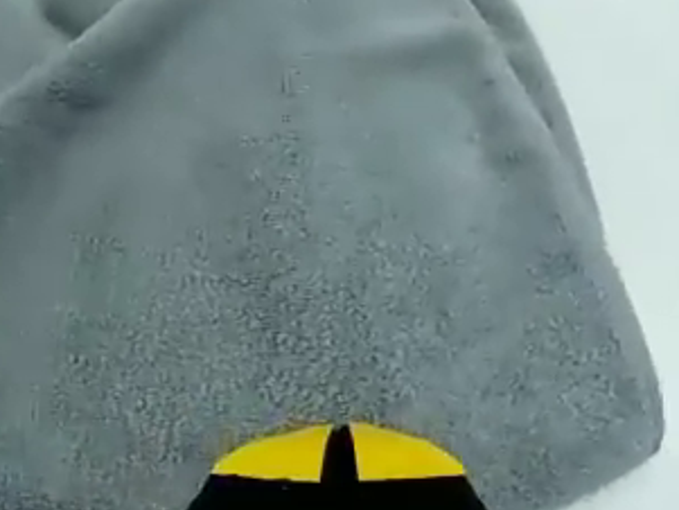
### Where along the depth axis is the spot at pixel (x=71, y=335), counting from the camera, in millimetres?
Roughly 126 mm.

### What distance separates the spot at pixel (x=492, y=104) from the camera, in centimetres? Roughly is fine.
16 cm, roughly.

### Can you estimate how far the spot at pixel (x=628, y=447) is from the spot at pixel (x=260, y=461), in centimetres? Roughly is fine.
Best guess: 11 cm.

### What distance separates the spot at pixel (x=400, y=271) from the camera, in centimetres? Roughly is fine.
The camera is 14 cm from the spot at pixel (x=400, y=271).

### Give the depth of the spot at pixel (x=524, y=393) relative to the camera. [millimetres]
Its depth is about 126 mm.

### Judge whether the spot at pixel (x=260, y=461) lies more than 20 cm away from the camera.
No.

